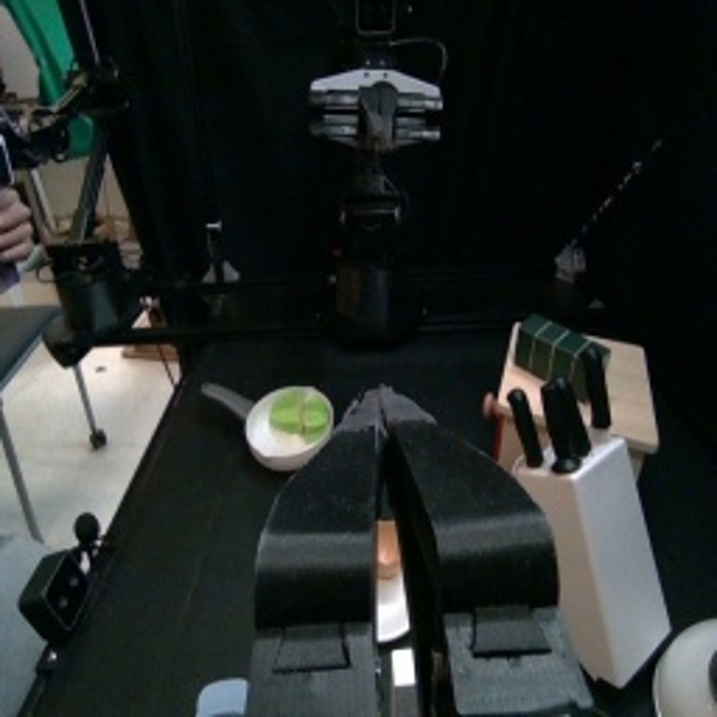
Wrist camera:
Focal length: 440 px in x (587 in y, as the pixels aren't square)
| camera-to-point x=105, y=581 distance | 456 millimetres |
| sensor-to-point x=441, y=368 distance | 733 millimetres |
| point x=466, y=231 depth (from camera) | 887 millimetres |
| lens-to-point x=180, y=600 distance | 439 millimetres |
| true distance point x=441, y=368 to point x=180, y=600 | 462 millimetres |
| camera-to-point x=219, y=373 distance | 735 millimetres |
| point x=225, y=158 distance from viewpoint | 833 millimetres |
